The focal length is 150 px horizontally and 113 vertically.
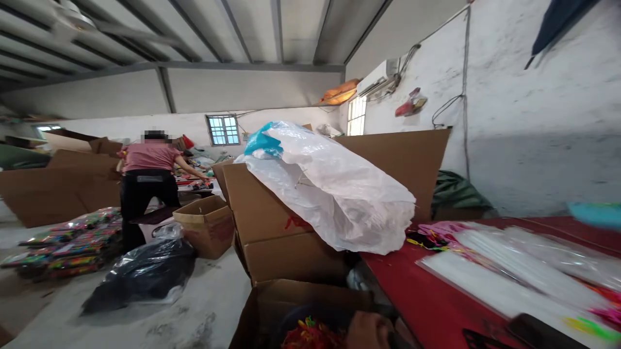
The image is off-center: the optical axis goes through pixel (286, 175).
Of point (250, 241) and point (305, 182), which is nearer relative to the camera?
point (305, 182)

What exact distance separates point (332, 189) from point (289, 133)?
0.575 ft

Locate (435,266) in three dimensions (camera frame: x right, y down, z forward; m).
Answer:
(0.487, 0.396, 0.503)

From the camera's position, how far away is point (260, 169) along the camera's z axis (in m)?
0.478

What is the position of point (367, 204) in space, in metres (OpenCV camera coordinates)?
(0.194, 0.094, 0.370)

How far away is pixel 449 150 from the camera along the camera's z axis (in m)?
1.379

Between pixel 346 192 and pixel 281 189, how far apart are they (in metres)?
0.227

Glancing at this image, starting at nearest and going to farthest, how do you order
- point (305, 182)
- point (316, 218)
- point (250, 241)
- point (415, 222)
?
1. point (305, 182)
2. point (316, 218)
3. point (250, 241)
4. point (415, 222)

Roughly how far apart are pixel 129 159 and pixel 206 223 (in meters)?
0.888

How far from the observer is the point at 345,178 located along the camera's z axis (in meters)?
0.243

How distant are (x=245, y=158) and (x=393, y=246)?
0.553 meters

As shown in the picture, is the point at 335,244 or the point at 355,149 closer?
the point at 335,244

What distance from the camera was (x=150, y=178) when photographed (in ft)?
4.081

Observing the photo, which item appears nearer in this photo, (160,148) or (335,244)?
(335,244)

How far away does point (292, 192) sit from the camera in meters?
0.448

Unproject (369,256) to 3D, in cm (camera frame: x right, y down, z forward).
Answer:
(30.5, 39.7, 56.7)

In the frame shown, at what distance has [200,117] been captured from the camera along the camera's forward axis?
12.039ft

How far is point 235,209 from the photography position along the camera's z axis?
1.897 ft

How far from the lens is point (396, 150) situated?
0.666 metres

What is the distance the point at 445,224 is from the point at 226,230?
1.518m

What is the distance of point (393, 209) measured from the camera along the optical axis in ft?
0.961

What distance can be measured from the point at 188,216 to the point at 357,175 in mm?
1323

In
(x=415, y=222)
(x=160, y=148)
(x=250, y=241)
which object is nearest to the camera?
(x=250, y=241)
